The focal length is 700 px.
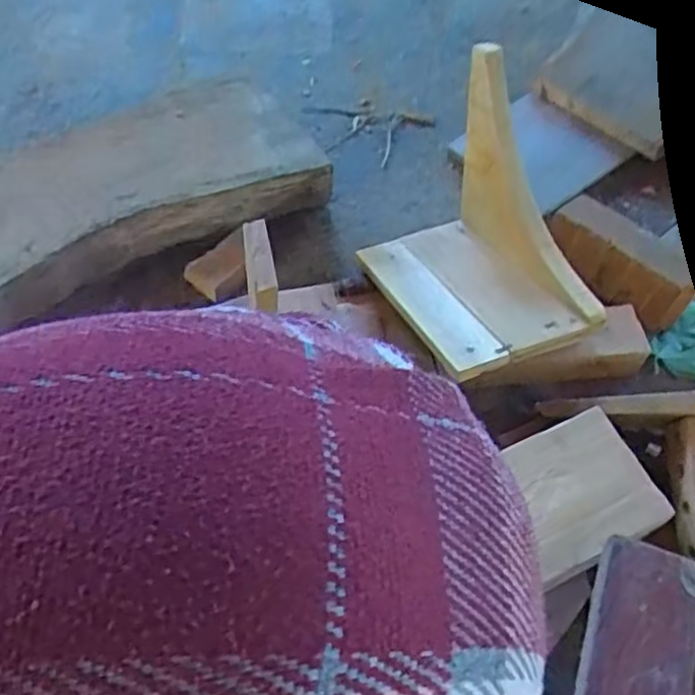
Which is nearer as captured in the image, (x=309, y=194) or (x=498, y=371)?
(x=498, y=371)

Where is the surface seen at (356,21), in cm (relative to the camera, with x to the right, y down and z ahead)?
(1.3, -47.4, 101.2)

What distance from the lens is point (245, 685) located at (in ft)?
0.25

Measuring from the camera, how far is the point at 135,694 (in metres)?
0.07

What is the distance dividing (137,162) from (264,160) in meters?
0.15

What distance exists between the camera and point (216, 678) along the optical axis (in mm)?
76

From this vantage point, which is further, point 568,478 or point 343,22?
point 343,22

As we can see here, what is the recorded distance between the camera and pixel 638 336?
0.65m

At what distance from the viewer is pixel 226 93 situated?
784mm

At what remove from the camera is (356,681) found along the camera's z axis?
0.265ft

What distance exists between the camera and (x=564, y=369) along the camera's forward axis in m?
0.65

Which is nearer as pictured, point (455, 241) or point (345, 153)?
point (455, 241)

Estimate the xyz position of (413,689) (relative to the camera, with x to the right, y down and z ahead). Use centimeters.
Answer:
(0.8, 4.2, 8.5)

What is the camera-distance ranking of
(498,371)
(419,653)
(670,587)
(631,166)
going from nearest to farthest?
1. (419,653)
2. (670,587)
3. (498,371)
4. (631,166)

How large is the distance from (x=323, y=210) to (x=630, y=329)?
1.150ft

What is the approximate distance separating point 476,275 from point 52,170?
17.31 inches

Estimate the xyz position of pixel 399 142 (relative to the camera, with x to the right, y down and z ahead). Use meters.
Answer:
(0.064, -0.251, 0.854)

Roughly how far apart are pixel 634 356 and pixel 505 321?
12.5cm

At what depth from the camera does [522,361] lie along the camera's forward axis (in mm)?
623

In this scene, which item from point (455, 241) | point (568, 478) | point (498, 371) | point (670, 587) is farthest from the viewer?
point (455, 241)

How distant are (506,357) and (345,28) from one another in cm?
63.6

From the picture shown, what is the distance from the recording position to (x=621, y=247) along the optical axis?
67.7 centimetres

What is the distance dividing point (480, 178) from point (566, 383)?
0.23 m
